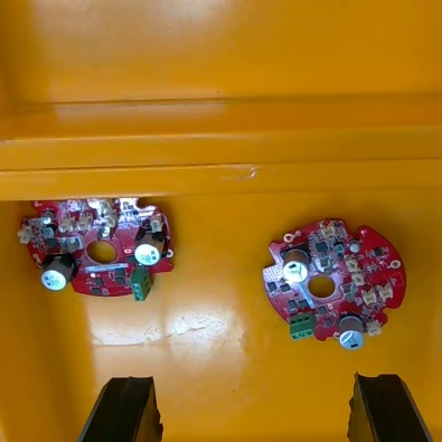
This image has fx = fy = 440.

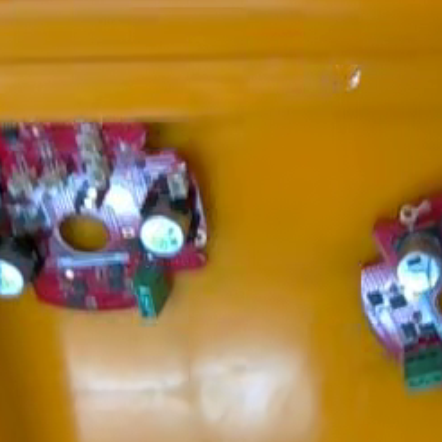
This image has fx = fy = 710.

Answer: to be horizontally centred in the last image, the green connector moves right.
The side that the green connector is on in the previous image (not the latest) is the right.
